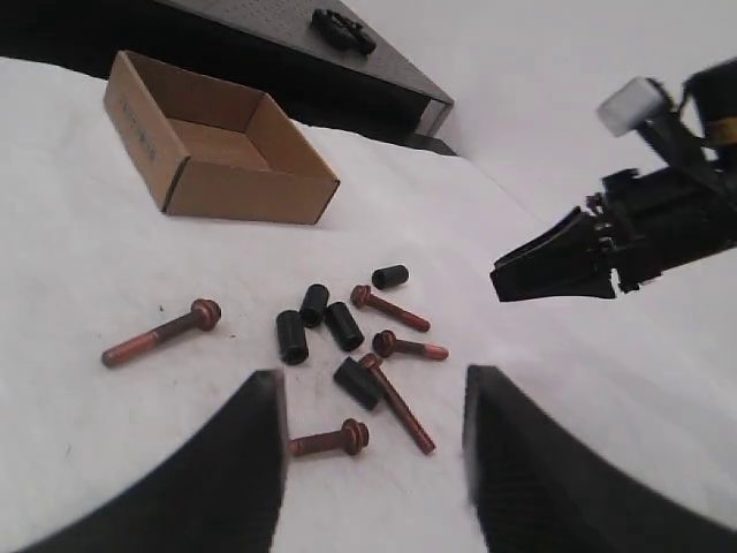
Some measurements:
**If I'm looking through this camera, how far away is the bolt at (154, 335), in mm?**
305 millimeters

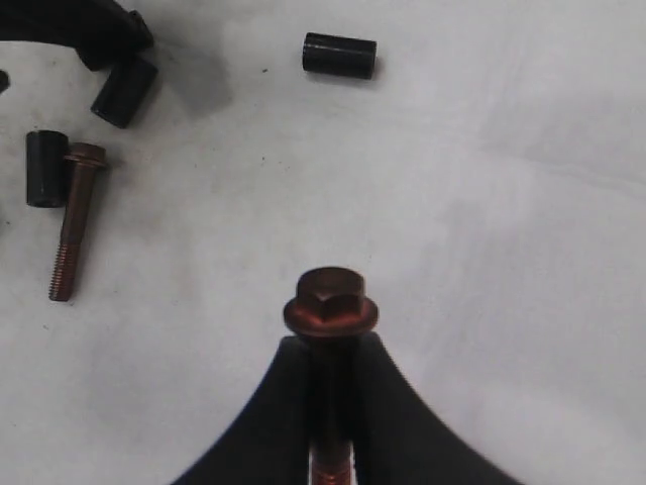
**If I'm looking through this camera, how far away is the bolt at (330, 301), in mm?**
91 millimeters

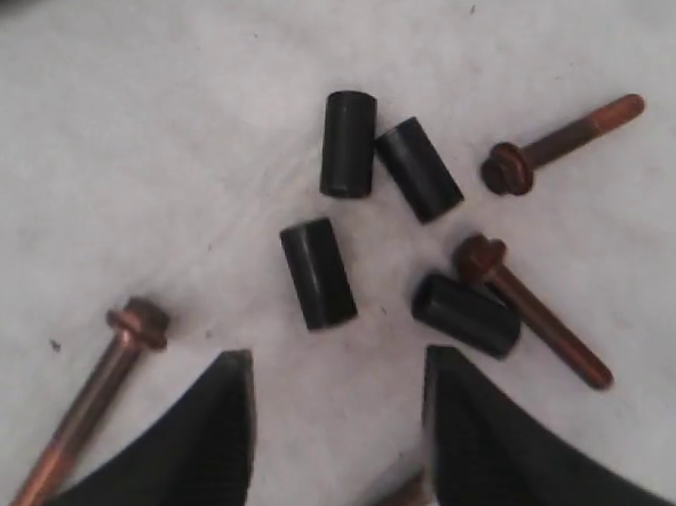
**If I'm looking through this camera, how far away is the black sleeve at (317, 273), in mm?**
177 millimeters

